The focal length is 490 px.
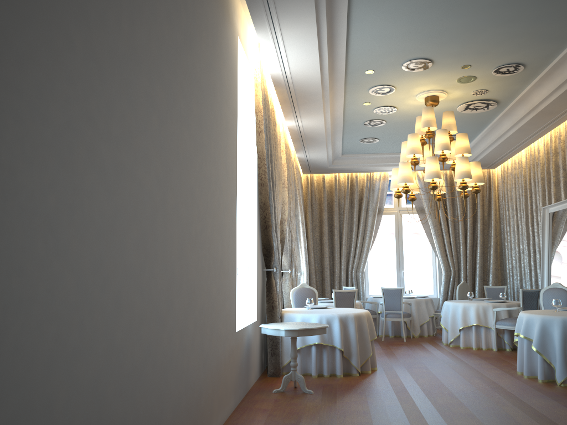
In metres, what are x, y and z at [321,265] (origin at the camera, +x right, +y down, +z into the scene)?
(1.02, 1.42, 13.01)

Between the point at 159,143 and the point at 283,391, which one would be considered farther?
the point at 283,391

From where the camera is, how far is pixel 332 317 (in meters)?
6.72

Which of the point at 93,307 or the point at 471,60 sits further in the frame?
the point at 471,60

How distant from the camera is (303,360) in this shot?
6.73 m

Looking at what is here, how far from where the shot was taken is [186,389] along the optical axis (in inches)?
135

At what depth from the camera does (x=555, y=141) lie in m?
9.48

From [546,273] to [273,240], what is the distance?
18.1 ft

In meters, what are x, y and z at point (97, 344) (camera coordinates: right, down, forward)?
(-0.82, 0.59, 2.18)

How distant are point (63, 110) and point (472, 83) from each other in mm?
7065

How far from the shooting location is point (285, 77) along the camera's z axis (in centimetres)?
676

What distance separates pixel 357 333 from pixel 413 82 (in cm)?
391

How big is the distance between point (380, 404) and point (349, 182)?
330 inches

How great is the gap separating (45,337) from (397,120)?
8.59 meters

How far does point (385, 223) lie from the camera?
1960 centimetres

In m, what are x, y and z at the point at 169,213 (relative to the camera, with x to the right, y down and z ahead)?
(-0.73, 0.01, 3.16)

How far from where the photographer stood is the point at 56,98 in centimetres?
189

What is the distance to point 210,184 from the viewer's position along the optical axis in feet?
13.8

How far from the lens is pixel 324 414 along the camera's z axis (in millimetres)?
4804

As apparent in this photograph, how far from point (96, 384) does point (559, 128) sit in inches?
374

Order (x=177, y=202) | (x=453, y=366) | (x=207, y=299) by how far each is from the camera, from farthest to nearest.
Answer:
(x=453, y=366)
(x=207, y=299)
(x=177, y=202)

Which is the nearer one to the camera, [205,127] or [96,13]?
[96,13]

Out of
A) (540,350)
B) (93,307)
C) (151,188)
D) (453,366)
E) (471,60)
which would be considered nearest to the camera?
(93,307)
